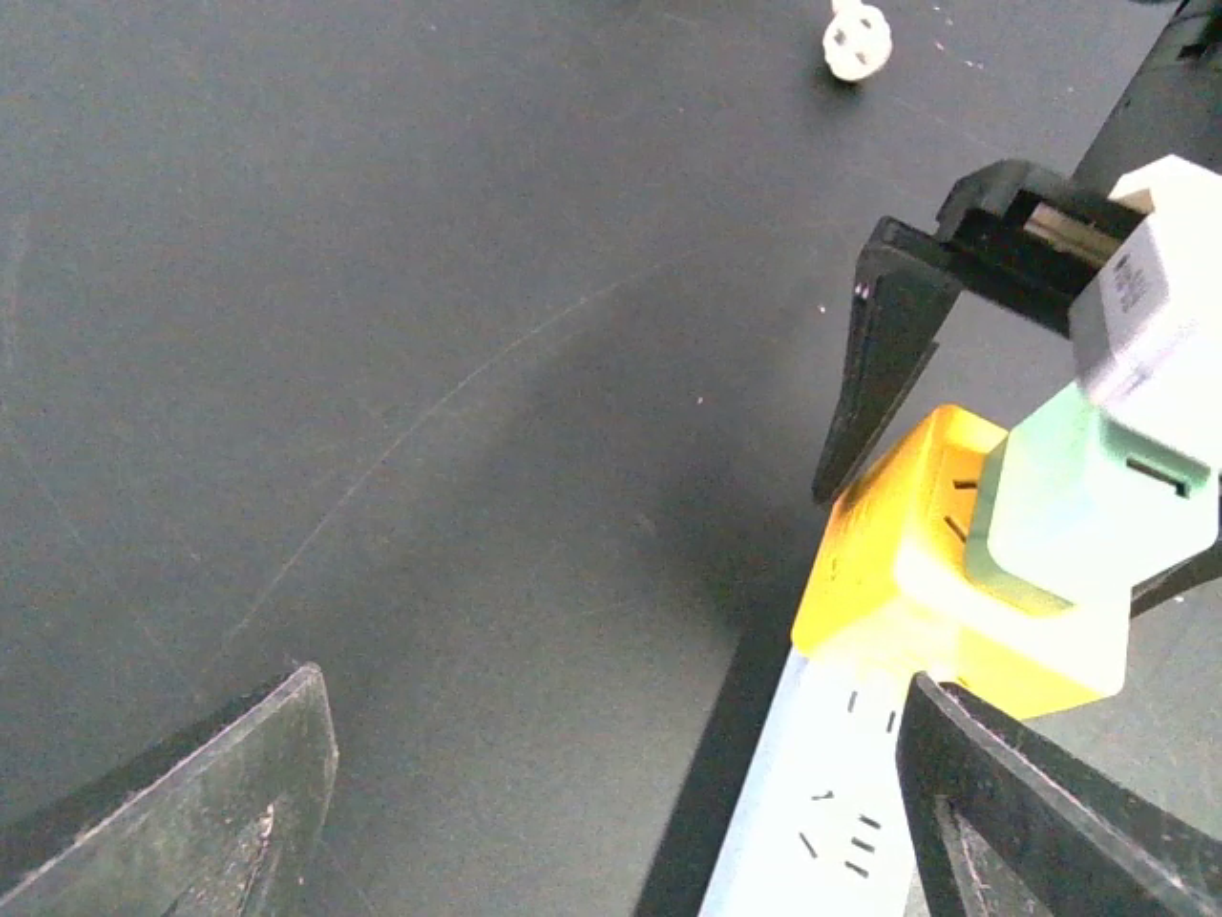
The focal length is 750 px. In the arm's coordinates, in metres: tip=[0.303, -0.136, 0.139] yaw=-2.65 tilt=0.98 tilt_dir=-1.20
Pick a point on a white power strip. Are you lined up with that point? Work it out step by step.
White power strip: at (821, 831)
Going straight down, the gripper lands at: (536, 814)
Offset right in the picture: about 0.074 m
Offset up in the picture: about -0.004 m
Picture right, in the arm's axes = (cos(yaw), sin(yaw)) = (cos(-2.65), sin(-2.65)) = (-0.882, -0.472)
Picture up, in the arm's axes = (-sin(yaw), cos(yaw)) = (0.472, -0.882)
Move = offset right * picture right + offset up * picture up = 0.074 * (-0.882, -0.472) + (-0.004) * (0.472, -0.882) = (-0.067, -0.031) m
Goal = tip + move = (0.303, -0.136) + (-0.067, -0.031) = (0.236, -0.167) m
Length of the move = sqrt((-0.067)^2 + (-0.031)^2) = 0.074 m
Lined up (within 0.02 m)? 0.074 >= 0.02, so no
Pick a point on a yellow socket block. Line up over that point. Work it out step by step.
Yellow socket block: at (898, 572)
Going straight down, the gripper lands at: (536, 814)
Offset right in the picture: about 0.075 m
Offset up in the picture: about 0.046 m
Picture right, in the arm's axes = (cos(yaw), sin(yaw)) = (cos(-2.65), sin(-2.65)) = (-0.882, -0.472)
Picture up, in the arm's axes = (-sin(yaw), cos(yaw)) = (0.472, -0.882)
Move = offset right * picture right + offset up * picture up = 0.075 * (-0.882, -0.472) + 0.046 * (0.472, -0.882) = (-0.044, -0.076) m
Goal = tip + move = (0.303, -0.136) + (-0.044, -0.076) = (0.259, -0.212) m
Length of the move = sqrt((-0.044)^2 + (-0.076)^2) = 0.088 m
Lined up already (within 0.02 m)? 0.088 >= 0.02, so no
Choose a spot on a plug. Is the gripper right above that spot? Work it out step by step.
Plug: at (1154, 306)
Going straight down, the gripper lands at: (536, 814)
Offset right in the picture: about 0.080 m
Offset up in the picture: about 0.060 m
Picture right, in the arm's axes = (cos(yaw), sin(yaw)) = (cos(-2.65), sin(-2.65)) = (-0.882, -0.472)
Picture up, in the arm's axes = (-sin(yaw), cos(yaw)) = (0.472, -0.882)
Move = offset right * picture right + offset up * picture up = 0.080 * (-0.882, -0.472) + 0.060 * (0.472, -0.882) = (-0.042, -0.091) m
Goal = tip + move = (0.303, -0.136) + (-0.042, -0.091) = (0.261, -0.227) m
Length of the move = sqrt((-0.042)^2 + (-0.091)^2) = 0.100 m
Lined up (within 0.02 m)? 0.100 >= 0.02, so no
